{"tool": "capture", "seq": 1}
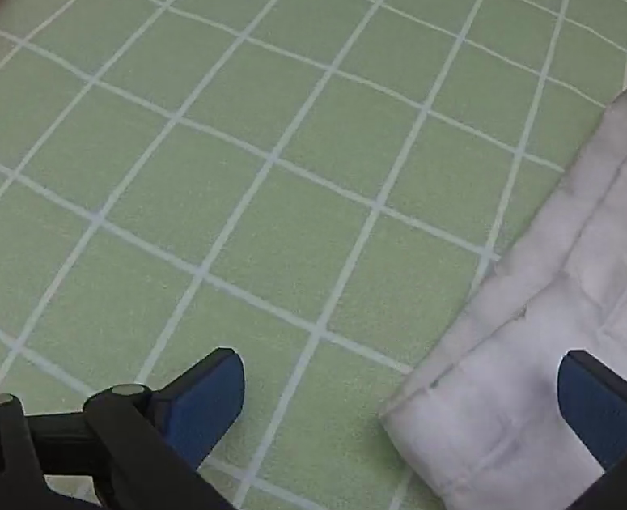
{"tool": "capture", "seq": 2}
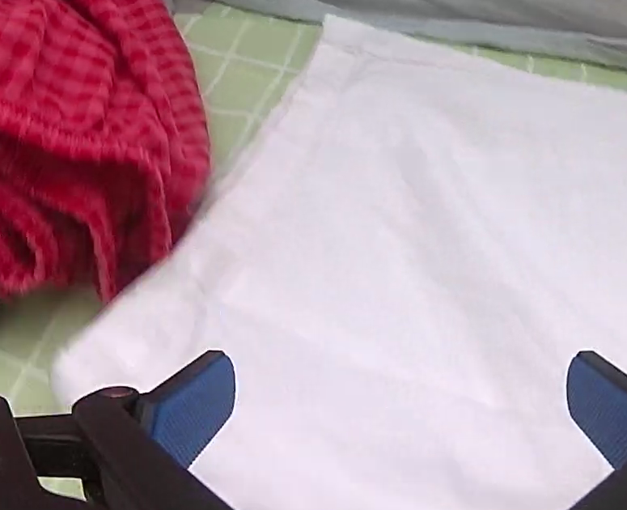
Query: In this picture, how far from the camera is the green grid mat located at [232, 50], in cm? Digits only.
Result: 37.6
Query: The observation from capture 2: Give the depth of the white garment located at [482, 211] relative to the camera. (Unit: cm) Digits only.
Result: 29.8
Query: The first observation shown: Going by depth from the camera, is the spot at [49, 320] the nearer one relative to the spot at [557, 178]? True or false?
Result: True.
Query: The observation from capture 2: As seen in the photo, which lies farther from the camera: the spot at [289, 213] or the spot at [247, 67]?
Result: spot at [247, 67]
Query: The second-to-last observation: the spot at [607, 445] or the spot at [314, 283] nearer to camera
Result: spot at [607, 445]
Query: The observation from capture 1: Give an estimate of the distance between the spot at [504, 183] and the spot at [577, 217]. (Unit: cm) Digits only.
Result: 3.1
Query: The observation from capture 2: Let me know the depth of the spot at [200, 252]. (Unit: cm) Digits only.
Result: 28.7
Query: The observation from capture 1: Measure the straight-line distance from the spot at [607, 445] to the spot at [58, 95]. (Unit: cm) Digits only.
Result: 20.0
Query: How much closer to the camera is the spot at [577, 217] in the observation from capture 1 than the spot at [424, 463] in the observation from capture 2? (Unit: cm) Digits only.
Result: 4.6
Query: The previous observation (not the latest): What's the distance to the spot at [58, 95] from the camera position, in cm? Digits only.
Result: 19.8
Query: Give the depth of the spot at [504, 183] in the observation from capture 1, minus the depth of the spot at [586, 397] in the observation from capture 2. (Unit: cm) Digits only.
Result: 8.0
